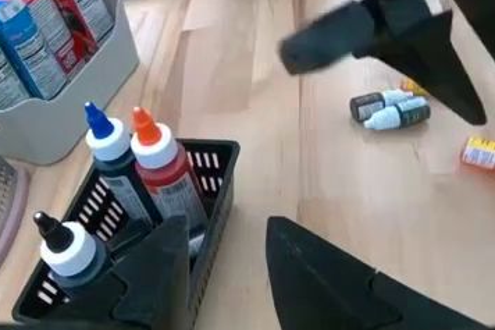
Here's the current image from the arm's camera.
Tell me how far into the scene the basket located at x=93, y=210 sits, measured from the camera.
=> 0.34 m from the camera.
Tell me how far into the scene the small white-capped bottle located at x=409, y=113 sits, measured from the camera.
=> 0.35 m from the camera.
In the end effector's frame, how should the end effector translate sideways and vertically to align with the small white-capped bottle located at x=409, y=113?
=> It's 0.16 m to the right and 0.03 m down.
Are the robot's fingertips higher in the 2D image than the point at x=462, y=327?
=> Yes.
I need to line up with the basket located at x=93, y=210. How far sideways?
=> Something like 0.08 m to the left.
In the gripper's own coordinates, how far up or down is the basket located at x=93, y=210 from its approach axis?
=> The up/down offset of the basket located at x=93, y=210 from the tool axis, in the tool frame, is 0.10 m down.
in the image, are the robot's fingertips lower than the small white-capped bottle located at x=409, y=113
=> Yes.
